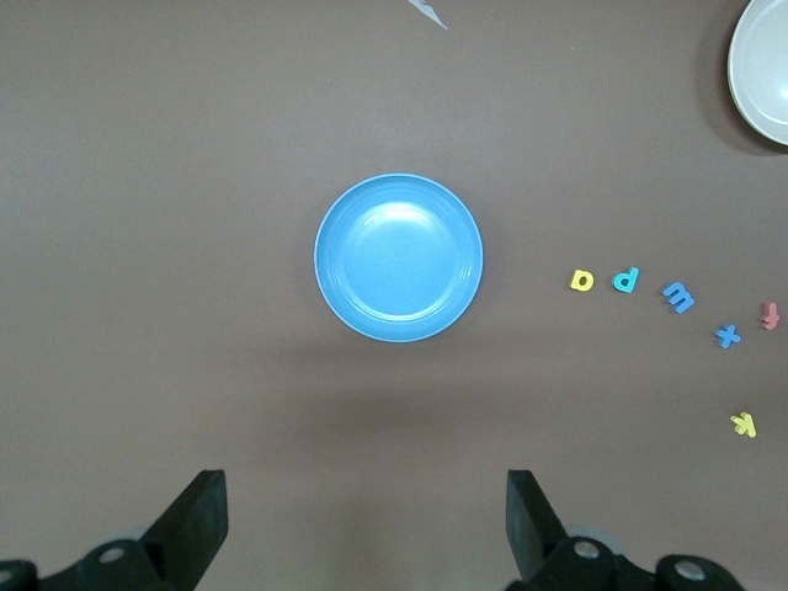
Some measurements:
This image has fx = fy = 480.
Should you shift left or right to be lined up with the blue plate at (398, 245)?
right
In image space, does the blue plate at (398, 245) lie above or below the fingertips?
above
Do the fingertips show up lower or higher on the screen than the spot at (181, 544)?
higher
